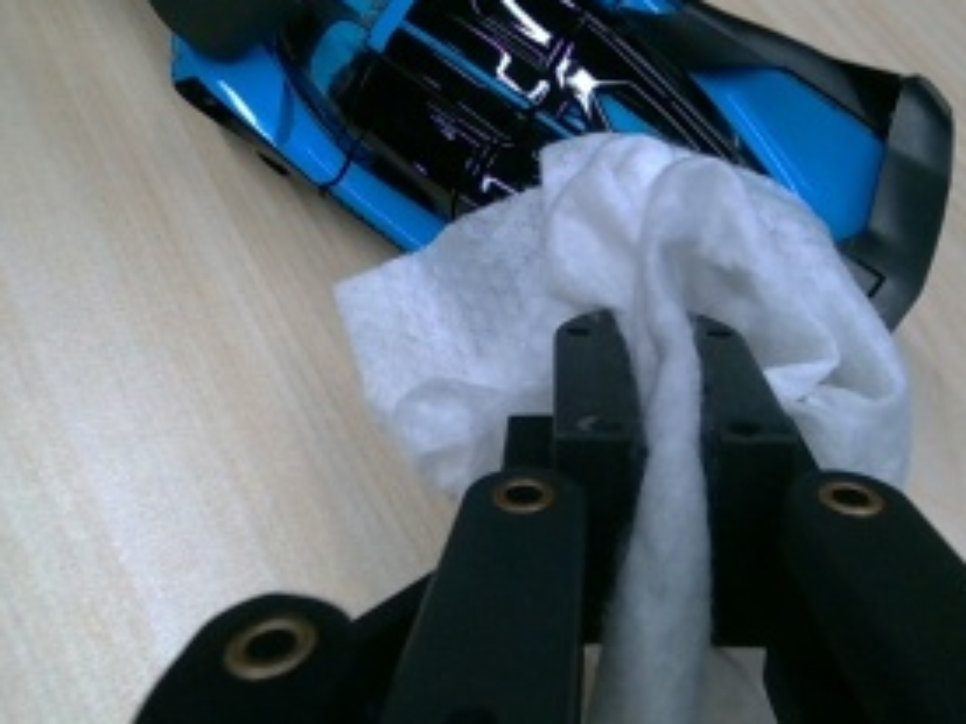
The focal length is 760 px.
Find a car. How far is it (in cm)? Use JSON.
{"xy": [421, 36], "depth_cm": 14.4}
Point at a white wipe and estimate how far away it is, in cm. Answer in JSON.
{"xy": [656, 236], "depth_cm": 10.0}
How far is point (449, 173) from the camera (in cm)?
14.4
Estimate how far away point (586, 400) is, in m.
0.081
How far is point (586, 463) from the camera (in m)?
0.075
